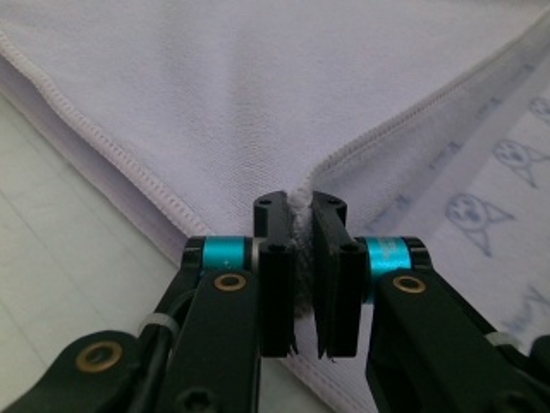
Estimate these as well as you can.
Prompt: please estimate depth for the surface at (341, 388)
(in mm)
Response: Somewhere near 93 mm.

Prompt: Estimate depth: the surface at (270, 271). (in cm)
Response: 8.0 cm, roughly.

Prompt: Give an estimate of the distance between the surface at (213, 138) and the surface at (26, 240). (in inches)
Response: Best guess: 3.3 in.

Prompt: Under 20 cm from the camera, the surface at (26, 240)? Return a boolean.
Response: True

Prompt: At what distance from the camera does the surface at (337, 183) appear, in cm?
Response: I'd say 14.3 cm.

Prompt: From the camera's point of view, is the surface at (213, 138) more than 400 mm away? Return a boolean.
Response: False

